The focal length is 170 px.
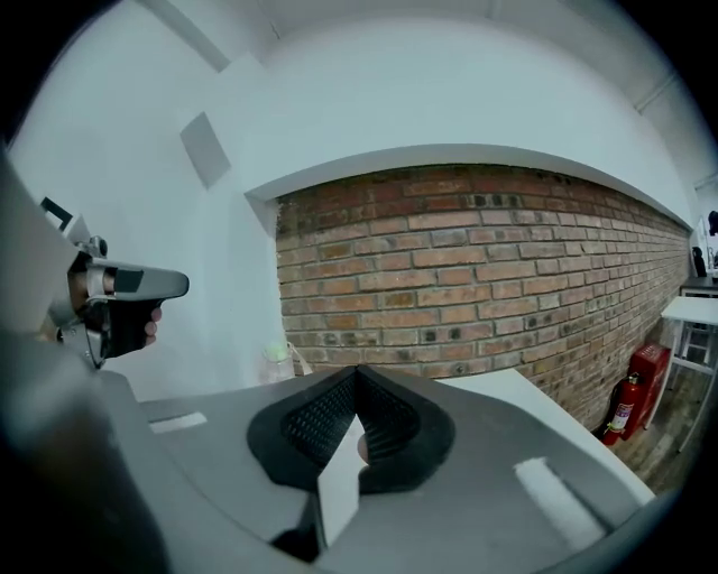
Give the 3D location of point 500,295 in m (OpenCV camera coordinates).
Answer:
(0.445, 0.035, 0.434)

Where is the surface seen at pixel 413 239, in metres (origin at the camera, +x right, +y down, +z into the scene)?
(0.170, -0.137, 0.493)

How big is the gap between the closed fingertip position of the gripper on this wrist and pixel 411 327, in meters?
0.432

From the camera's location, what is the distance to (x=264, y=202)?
54.5cm

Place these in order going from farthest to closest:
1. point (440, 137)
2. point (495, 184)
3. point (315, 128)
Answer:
point (495, 184), point (315, 128), point (440, 137)

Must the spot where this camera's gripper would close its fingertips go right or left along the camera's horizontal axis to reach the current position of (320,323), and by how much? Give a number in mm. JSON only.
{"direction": "left", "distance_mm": 119}

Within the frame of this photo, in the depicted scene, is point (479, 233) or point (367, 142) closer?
point (367, 142)

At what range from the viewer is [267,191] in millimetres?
478

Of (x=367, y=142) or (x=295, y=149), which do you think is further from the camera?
(x=295, y=149)

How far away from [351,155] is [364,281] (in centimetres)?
36.0

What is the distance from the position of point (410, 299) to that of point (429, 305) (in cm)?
6.1

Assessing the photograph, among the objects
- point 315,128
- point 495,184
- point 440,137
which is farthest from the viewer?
point 495,184

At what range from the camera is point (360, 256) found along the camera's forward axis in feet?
1.740

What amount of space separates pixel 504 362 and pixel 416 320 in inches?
13.62

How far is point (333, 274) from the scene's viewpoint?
54.6 centimetres

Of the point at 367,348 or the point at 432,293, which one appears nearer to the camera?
the point at 432,293

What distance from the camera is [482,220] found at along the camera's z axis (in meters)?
0.444

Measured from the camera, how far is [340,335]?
541 mm

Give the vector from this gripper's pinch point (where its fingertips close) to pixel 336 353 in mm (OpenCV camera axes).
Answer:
(-66, 182, 438)

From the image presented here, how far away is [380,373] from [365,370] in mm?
10

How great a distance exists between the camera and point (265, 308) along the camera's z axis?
0.533m

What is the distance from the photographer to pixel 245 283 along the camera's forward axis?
1.517 ft

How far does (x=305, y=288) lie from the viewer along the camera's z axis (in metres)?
0.567

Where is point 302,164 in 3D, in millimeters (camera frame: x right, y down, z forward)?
(-153, -333, 400)

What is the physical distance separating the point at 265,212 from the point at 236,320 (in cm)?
39.4

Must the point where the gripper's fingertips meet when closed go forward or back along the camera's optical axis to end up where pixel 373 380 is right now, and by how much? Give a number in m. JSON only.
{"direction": "back", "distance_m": 0.020}

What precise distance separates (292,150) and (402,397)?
0.599 metres
